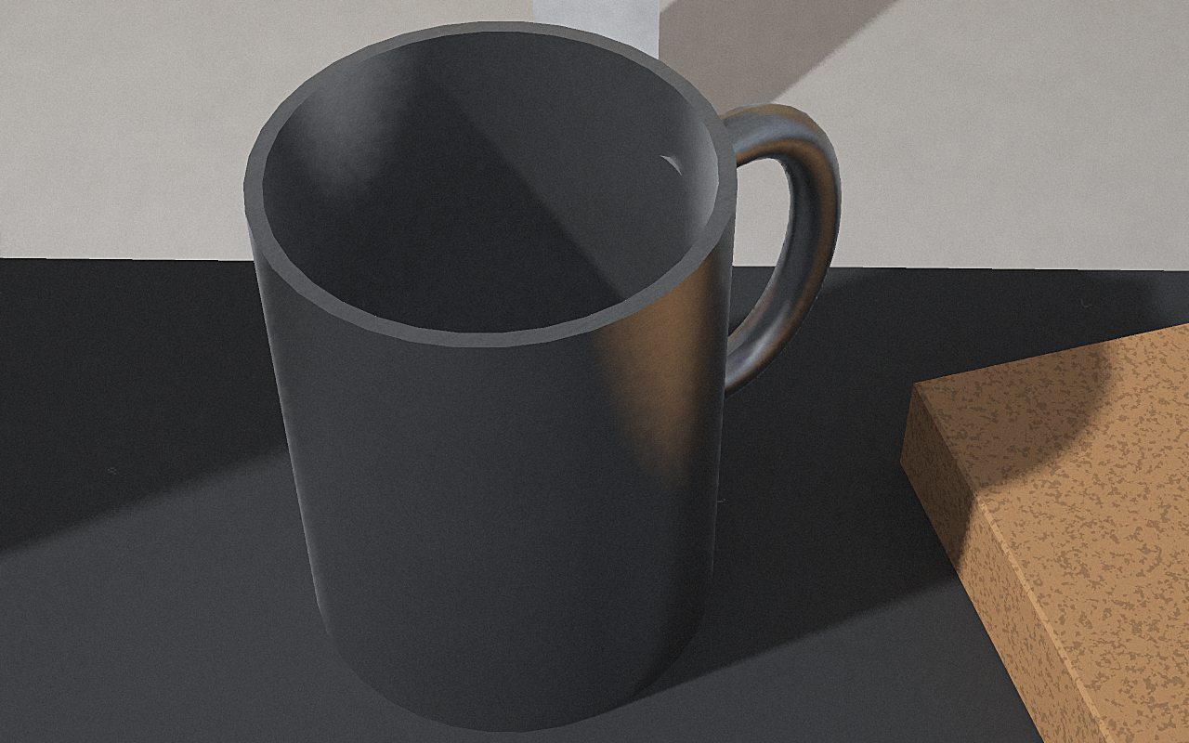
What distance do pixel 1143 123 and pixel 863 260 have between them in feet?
1.138

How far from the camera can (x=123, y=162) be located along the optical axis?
72.44 inches

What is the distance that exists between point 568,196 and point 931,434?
0.282 ft

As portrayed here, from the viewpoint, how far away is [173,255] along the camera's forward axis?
175.2 centimetres

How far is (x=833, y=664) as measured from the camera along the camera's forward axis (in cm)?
36.7

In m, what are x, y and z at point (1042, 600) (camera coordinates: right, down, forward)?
(0.080, 0.041, 0.346)

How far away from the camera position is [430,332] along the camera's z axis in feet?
0.934

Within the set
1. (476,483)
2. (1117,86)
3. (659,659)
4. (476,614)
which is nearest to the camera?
(476,483)

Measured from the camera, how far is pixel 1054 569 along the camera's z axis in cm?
35.0

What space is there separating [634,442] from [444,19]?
1730 millimetres

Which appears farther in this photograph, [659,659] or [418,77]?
[659,659]

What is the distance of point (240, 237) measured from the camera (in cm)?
176.8

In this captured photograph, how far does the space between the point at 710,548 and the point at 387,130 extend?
0.321 ft

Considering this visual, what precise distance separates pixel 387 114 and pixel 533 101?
26 mm

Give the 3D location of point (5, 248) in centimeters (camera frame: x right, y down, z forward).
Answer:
(-53.7, -11.2, 176.0)

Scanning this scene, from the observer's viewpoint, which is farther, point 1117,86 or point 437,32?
point 1117,86

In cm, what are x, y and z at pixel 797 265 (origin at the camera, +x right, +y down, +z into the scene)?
(3.9, -2.1, 37.4)

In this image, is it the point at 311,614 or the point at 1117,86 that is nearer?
the point at 311,614

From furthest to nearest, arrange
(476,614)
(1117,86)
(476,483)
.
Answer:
(1117,86), (476,614), (476,483)

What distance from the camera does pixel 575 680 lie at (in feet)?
1.145

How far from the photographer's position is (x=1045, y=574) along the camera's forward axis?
350 mm

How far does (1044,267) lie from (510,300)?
1420 millimetres

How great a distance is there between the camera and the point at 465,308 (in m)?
0.382
